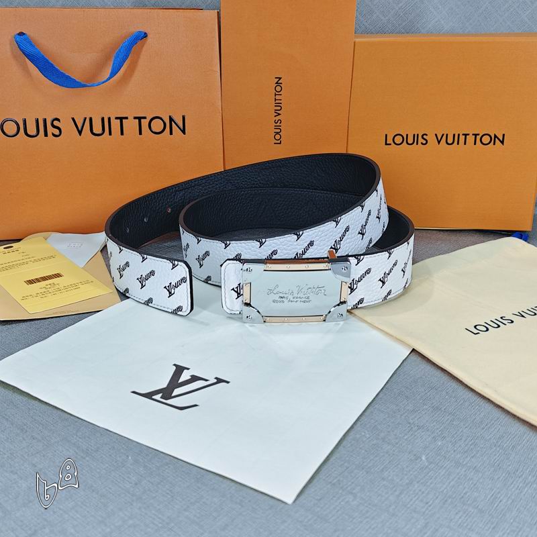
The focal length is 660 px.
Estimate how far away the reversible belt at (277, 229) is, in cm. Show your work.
Opposite edges: (107, 250), (414, 227)
Real size ≈ 25.0 cm
Size in pixels = √((414 - 107)² + (250 - 227)²) = 308 px
Depth = focal length · real size / size in pixels = 660 · 25.0 / 308 = 53.6 cm
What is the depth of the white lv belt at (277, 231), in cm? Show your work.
Opposite edges: (106, 248), (414, 227)
Real size ≈ 25.2 cm
Size in pixels = √((414 - 106)² + (248 - 227)²) = 309 px
Depth = focal length · real size / size in pixels = 660 · 25.2 / 309 = 53.8 cm
